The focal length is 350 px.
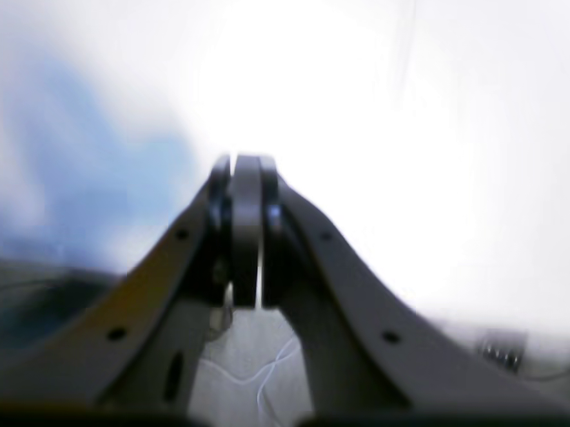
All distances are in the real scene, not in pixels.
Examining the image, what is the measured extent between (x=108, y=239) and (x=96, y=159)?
0.045 meters

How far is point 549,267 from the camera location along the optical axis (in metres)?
0.231

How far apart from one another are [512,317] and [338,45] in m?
0.198

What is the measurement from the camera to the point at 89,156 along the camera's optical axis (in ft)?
0.596

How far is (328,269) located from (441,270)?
0.568 feet

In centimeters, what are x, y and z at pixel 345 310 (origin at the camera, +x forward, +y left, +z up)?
(6.5, -1.1, -1.7)

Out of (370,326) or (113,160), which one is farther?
(113,160)

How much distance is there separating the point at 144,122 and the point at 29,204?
7.9 cm

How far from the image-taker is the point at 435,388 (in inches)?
2.00

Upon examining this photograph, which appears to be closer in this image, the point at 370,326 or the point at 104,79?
the point at 370,326

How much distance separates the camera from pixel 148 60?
17.7 centimetres

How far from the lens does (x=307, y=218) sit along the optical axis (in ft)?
0.293

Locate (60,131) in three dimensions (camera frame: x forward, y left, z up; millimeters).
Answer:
(177, 120, 44)

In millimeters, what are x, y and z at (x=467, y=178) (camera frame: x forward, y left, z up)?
(213, -103, 20)

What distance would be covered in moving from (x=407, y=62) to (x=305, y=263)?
159mm

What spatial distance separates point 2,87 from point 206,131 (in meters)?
0.108

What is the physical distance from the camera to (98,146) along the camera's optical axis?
18.1 centimetres

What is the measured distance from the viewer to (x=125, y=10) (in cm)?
17.1

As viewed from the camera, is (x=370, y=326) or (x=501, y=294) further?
(x=501, y=294)

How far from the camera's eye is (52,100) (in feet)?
0.572

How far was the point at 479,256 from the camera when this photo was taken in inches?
8.82
